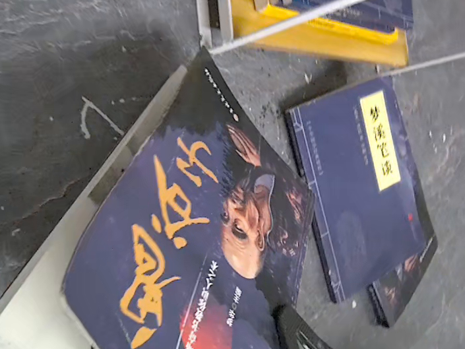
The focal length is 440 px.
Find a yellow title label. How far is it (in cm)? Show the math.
Location: (374, 102)
Opposite edges: (371, 94), (389, 186)
Size in pixels = sqrt((389 - 371)**2 + (186 - 94)**2) = 94 px
True size ~ 9.2 cm
Depth = focal length * true size / size in pixels = 440 * 9.2 / 94 = 43.1 cm
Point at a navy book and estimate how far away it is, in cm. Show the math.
Location: (357, 163)
Opposite edges: (337, 90), (384, 274)
Size in pixels = sqrt((384 - 337)**2 + (274 - 90)**2) = 190 px
True size ~ 18.6 cm
Depth = focal length * true size / size in pixels = 440 * 18.6 / 190 = 43.1 cm
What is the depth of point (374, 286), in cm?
47.4
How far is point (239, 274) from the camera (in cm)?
24.1
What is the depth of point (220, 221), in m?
0.24
